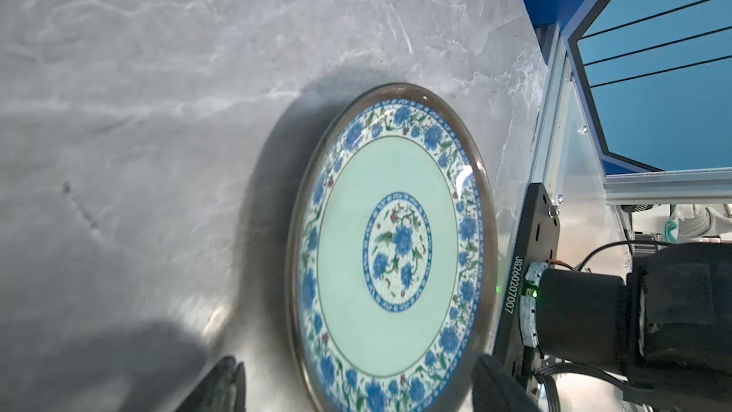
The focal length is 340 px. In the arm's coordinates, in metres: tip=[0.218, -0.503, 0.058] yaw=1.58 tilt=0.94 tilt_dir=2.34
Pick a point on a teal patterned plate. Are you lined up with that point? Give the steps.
Teal patterned plate: at (397, 251)
Where the gripper would land if lowered vertically: (293, 352)
Offset right in the picture ≈ 0.064 m
Offset up in the picture ≈ 0.027 m
Picture right, in the arm's axes = (cos(yaw), sin(yaw)) = (cos(1.58), sin(1.58)) = (-0.009, 1.000)
Picture up, in the arm's axes = (-sin(yaw), cos(yaw)) = (-1.000, -0.009)
Move = offset right · picture right + offset up · picture up = 0.064 · (-0.009, 1.000) + 0.027 · (-1.000, -0.009) = (-0.028, 0.064) m
Target = tip + move = (0.218, -0.503) + (-0.028, 0.064) = (0.190, -0.439) m
Distance to move = √((-0.028)² + 0.064²) = 0.070 m
Lined up (within 0.02 m)? 0.070 ≥ 0.02, so no
